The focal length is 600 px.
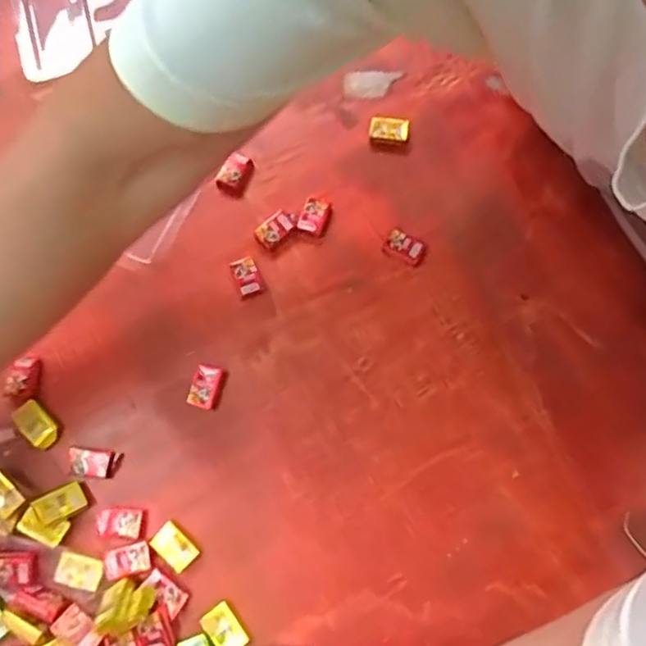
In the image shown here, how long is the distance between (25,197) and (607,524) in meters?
0.355

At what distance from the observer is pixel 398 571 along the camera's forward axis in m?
0.347

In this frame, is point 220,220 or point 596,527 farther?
point 220,220

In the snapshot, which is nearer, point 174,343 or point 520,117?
point 174,343

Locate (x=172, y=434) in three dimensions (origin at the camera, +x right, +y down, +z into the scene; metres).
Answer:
(-0.092, 0.068, 0.369)

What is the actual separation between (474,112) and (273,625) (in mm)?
359

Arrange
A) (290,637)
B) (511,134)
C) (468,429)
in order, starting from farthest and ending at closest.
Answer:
1. (511,134)
2. (468,429)
3. (290,637)

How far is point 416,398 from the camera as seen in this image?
1.231 feet

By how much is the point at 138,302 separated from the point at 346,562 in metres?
0.206

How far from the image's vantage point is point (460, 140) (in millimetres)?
423

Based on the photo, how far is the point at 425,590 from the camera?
1.127 feet

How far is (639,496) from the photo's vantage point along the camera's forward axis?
357 millimetres

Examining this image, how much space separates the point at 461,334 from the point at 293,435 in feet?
0.409

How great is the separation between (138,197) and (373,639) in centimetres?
26.8

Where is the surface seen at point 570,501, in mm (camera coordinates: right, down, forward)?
(146, 105, 356)

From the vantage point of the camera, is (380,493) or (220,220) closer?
(380,493)

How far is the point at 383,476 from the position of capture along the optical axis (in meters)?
0.362

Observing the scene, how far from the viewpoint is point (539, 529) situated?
352 millimetres

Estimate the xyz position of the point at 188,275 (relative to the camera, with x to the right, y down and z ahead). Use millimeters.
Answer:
(-88, -31, 395)

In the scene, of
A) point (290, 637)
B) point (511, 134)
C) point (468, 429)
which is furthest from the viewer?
point (511, 134)

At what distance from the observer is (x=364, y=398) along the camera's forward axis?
37.6 cm

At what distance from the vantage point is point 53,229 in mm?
285
